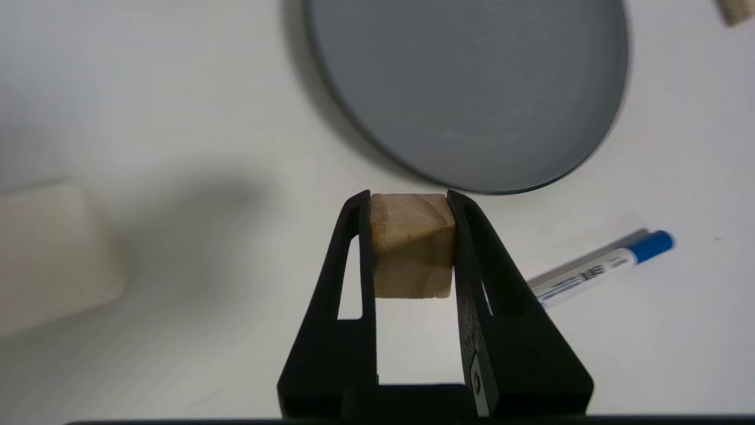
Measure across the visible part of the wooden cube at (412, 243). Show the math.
Physical span ≈ 3.3 cm
Endpoints: (412, 194), (412, 298)
Span in the image = 298 - 194 = 104 px
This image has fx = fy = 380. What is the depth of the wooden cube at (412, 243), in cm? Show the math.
Distance = focal length · physical span / span in the image = 380 · 3.3 / 104 = 12.1 cm
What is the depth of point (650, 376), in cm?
27.7
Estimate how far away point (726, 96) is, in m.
0.312
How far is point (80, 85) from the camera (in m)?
0.206
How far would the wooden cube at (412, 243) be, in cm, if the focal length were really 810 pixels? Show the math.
Distance = focal length · physical span / span in the image = 810 · 3.3 / 104 = 25.7 cm
